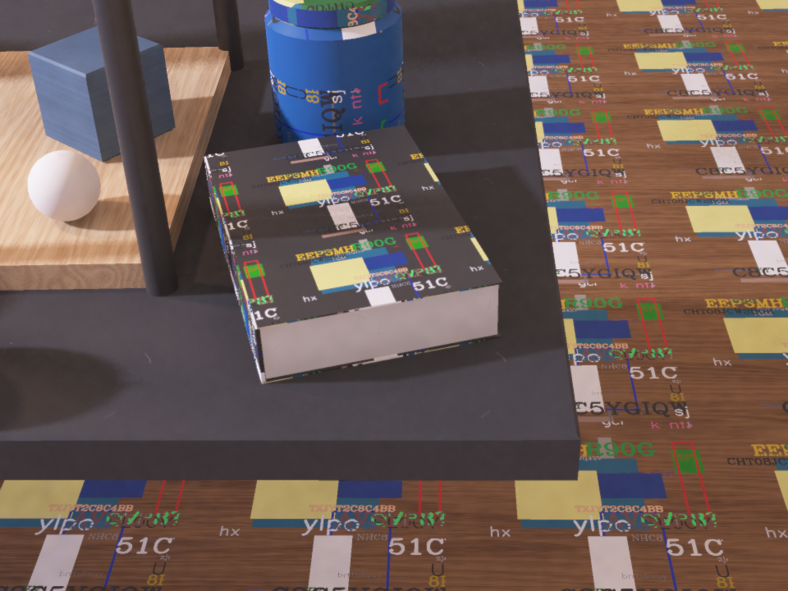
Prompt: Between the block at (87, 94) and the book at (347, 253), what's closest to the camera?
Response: The book

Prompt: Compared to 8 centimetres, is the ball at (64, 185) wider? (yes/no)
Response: No

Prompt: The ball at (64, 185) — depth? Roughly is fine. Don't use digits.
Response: Sixty-six centimetres

